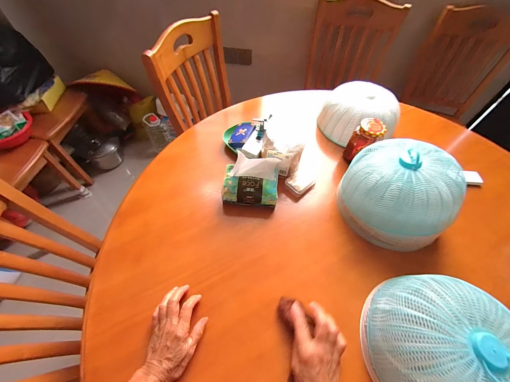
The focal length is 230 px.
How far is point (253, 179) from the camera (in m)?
0.515
